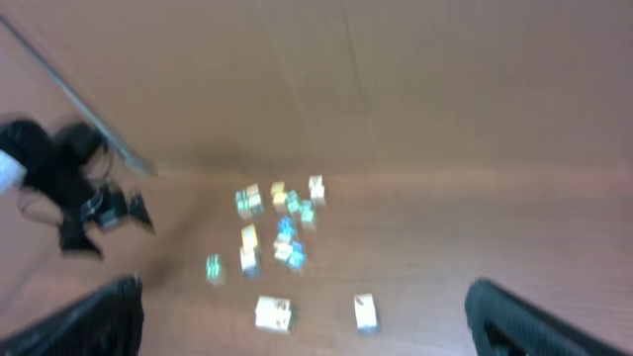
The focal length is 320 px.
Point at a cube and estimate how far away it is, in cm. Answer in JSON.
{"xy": [363, 301], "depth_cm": 54.9}
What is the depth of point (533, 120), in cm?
56.6
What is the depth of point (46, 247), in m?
0.93
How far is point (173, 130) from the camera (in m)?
0.89
